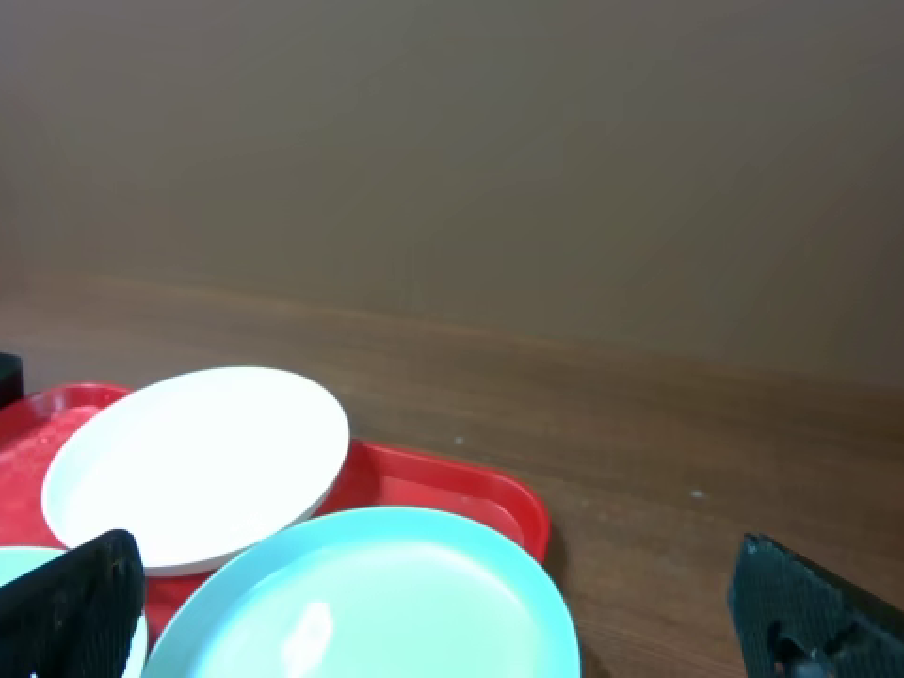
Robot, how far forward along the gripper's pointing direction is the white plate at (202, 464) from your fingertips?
27.0 cm
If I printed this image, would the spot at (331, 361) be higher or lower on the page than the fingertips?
higher
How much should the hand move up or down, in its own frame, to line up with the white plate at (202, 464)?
18.1 cm down
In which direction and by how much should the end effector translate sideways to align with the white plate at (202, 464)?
16.2 cm to the left
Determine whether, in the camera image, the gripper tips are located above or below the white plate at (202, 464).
below
